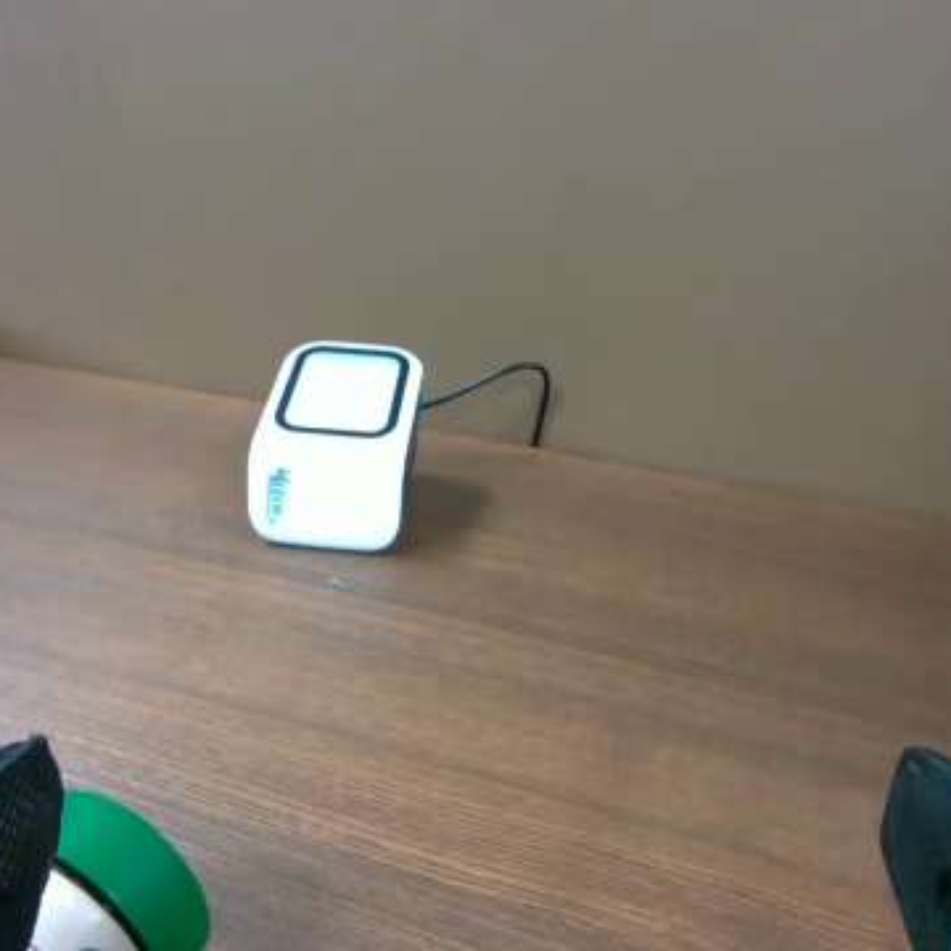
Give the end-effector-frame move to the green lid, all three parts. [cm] 9.5 cm left, 11.8 cm down and 9.3 cm forward
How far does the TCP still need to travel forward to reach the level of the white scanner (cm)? 36.8 cm
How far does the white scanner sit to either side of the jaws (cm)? 8.2 cm left
